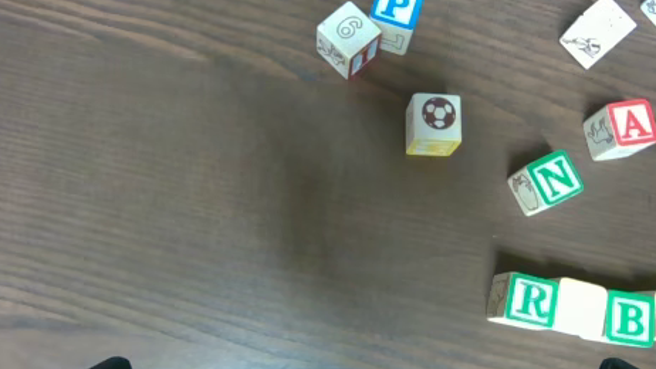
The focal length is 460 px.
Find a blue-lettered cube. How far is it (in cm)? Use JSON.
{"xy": [399, 0], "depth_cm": 29.6}
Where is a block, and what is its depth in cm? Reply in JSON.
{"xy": [604, 24], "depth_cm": 30.7}
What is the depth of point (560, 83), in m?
0.329
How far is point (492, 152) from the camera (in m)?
0.315
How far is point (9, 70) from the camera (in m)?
0.298
